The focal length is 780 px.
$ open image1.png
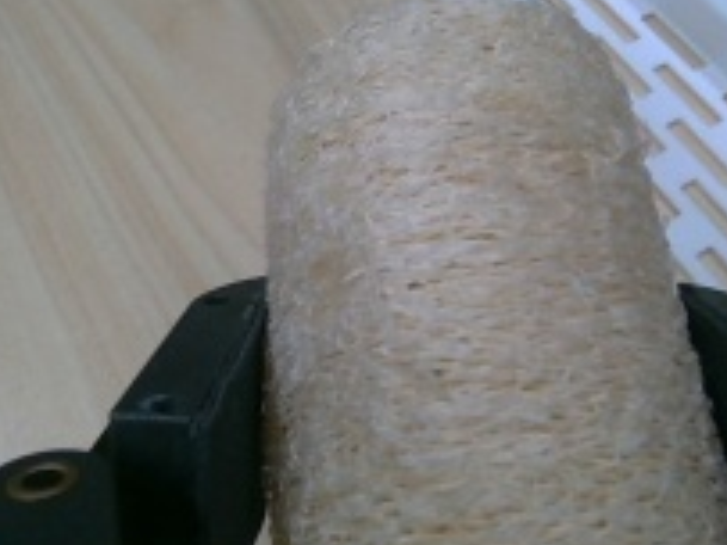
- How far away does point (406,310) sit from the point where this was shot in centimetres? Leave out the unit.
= 7.3
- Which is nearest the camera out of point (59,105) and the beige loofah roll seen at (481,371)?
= beige loofah roll seen at (481,371)
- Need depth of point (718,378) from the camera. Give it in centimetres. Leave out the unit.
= 8.2
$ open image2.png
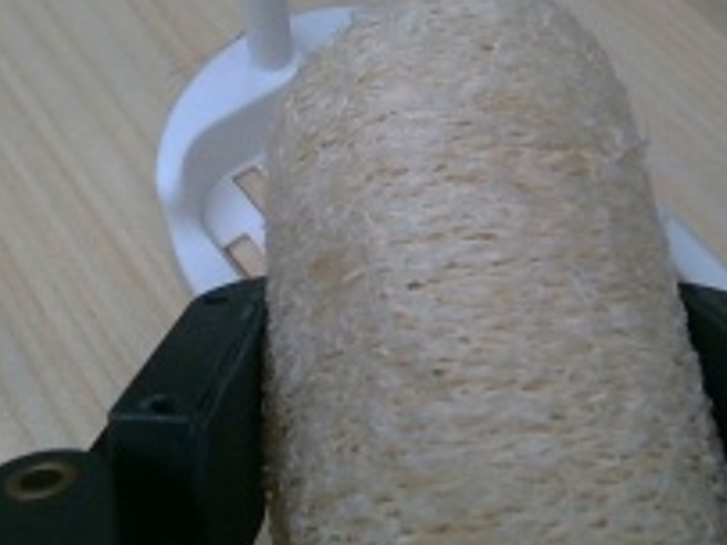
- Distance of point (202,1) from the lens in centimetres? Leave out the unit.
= 16.3
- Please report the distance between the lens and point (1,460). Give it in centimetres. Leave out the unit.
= 12.1
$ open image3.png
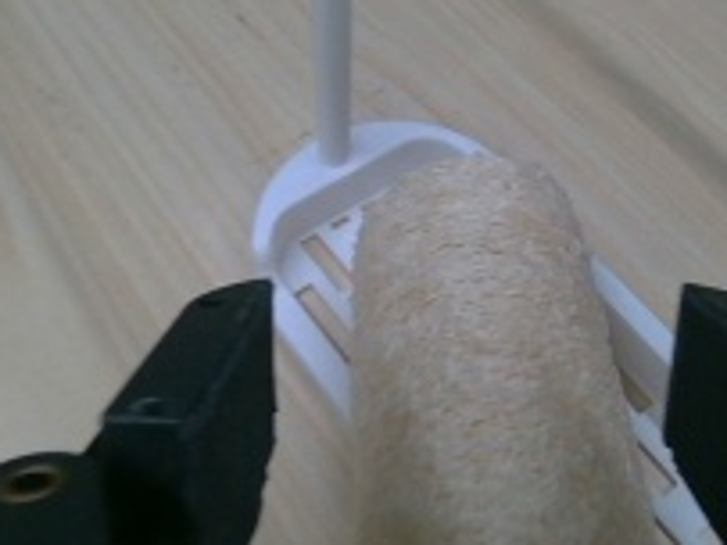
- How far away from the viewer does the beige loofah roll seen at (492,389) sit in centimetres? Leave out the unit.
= 12.0
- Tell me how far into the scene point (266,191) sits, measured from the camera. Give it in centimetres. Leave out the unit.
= 18.2
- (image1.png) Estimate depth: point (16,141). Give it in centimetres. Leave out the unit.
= 19.0
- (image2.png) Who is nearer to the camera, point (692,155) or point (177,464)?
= point (177,464)
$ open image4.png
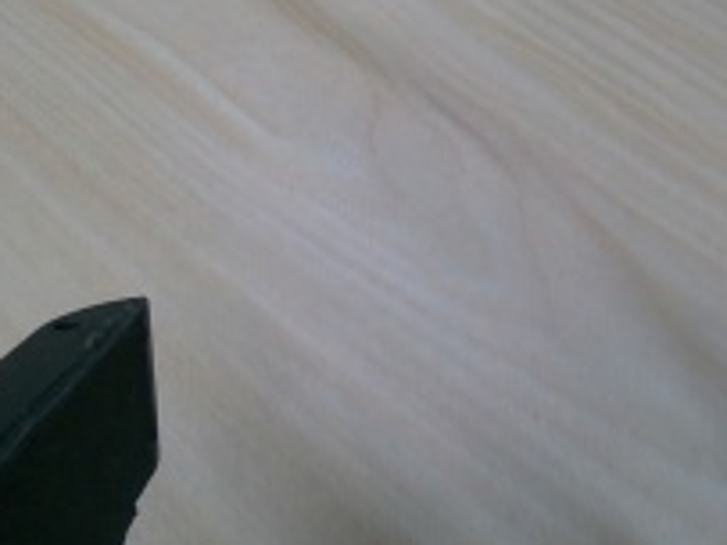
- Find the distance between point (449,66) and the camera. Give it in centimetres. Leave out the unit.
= 18.1
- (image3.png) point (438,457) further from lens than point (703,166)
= No.
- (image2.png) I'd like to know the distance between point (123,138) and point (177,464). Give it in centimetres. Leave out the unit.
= 9.7
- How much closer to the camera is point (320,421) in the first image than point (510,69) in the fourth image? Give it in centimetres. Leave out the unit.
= 10.6
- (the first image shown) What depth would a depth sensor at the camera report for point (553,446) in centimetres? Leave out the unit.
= 6.5
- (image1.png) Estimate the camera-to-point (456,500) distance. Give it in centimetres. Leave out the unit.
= 6.4
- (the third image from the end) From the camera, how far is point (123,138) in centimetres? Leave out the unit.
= 14.8
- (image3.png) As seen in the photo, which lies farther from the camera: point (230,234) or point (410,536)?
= point (230,234)
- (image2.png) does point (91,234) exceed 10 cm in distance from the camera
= Yes.
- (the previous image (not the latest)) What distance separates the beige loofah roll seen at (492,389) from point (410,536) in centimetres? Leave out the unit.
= 2.6
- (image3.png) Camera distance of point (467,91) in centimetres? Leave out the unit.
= 22.0
